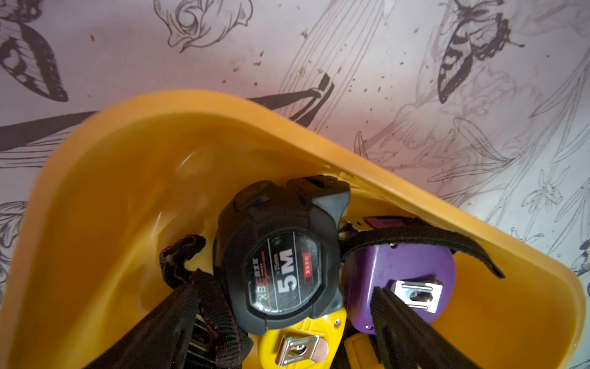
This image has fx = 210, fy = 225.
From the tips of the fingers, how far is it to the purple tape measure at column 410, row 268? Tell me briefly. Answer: It measures 0.076 metres.
